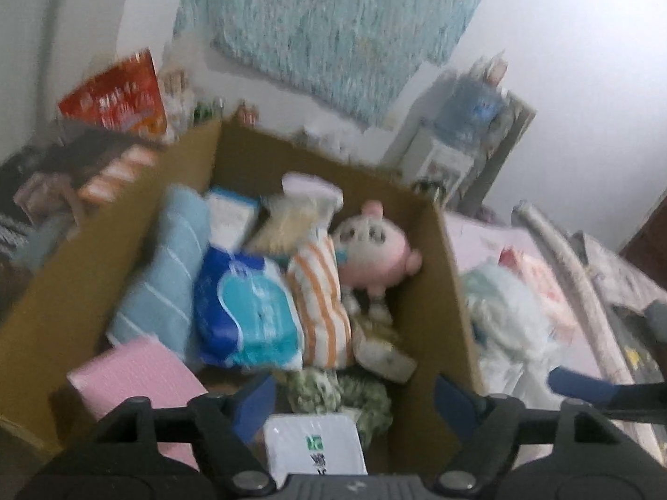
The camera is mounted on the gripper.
[request] Can you tell me which is farther away, the pink cloth seen at (141, 367) or the orange-striped cloth seen at (313, 270)?
[reply] orange-striped cloth
[request] teleop here, will the orange-striped cloth seen at (313, 270) fit between the pads at 0.05 m open? Answer yes or no.
[reply] yes
[request] Looking at this photo, what's the depth of the cardboard box seen at (56, 327)? Use m. Leave out the unit.
[reply] 0.144
[request] Please estimate the real-world length of the orange-striped cloth seen at (313, 270), taking its longest visible dimension. Use m. Leave out the unit.
[reply] 0.114
